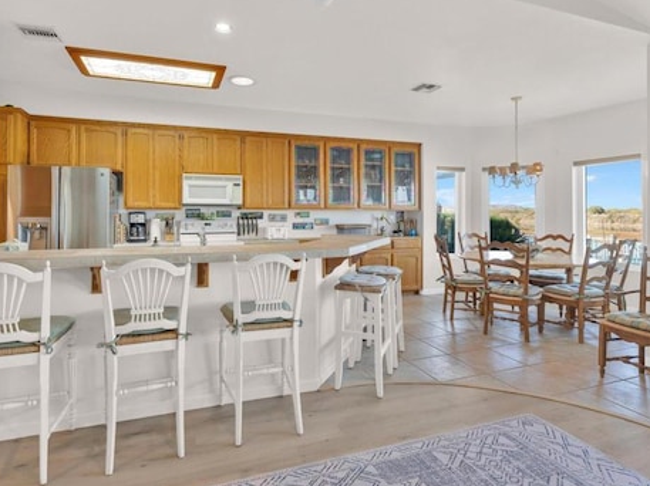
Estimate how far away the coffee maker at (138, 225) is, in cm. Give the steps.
Edge pixels: (136, 211), (136, 242)
Physical size ≈ 39.3 cm
Size in the image = 242 - 211 = 31 px
Focal length ≈ 410 px
Distance from the camera = focal length · physical size / size in the image = 410 · 39.3 / 31 = 519.8 cm
